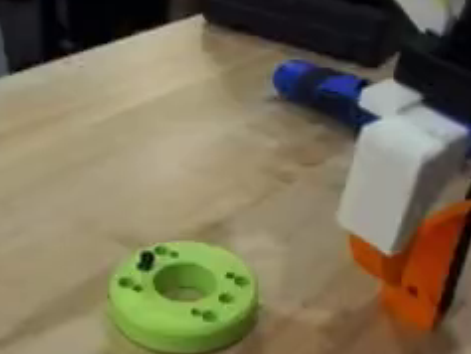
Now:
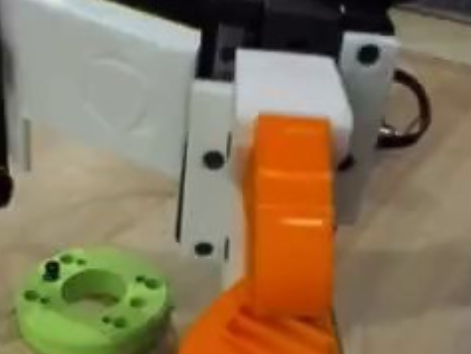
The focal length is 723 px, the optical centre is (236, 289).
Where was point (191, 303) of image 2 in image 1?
[283, 303]
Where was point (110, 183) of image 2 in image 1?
[206, 181]
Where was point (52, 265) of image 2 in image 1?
[147, 255]
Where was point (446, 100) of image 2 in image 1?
out of view
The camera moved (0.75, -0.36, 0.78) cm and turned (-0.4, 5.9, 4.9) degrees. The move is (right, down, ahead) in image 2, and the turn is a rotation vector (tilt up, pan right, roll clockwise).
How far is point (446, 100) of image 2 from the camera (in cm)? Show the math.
In image 1: out of view, so can't triangulate
Depth: about 73.4 cm
